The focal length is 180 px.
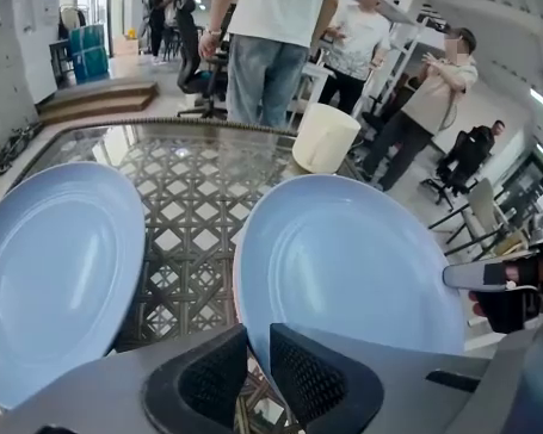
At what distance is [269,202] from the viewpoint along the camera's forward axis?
14.8 centimetres

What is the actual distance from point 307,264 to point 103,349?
162 mm

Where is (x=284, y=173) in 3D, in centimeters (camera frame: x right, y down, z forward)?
(2.2, -7.2, 29.6)

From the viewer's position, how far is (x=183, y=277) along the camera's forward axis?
0.154 m

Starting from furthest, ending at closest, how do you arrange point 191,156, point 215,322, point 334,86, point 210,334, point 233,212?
point 334,86 > point 191,156 > point 233,212 > point 215,322 > point 210,334

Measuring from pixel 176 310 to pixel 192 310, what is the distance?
1.5 cm

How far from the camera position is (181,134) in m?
0.293

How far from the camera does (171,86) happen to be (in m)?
2.000

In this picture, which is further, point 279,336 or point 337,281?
point 337,281

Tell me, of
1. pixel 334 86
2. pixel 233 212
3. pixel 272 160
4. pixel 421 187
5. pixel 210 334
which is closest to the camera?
pixel 210 334

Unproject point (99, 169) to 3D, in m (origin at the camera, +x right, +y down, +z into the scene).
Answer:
(-0.186, -0.057, 0.148)

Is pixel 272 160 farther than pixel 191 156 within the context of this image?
Yes

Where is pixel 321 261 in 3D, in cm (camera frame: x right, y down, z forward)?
(4.5, 3.9, 15.6)

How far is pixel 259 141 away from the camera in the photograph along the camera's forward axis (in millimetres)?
336

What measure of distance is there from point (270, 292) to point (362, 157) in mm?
2119

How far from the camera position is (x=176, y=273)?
15.4 cm

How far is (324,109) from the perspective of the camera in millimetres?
257

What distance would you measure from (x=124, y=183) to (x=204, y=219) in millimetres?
94

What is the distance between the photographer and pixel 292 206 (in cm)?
16.2

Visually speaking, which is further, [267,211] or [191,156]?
[191,156]

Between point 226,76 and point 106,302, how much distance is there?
5.547 ft

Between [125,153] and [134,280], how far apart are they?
24.8 centimetres

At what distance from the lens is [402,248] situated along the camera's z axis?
0.573 ft
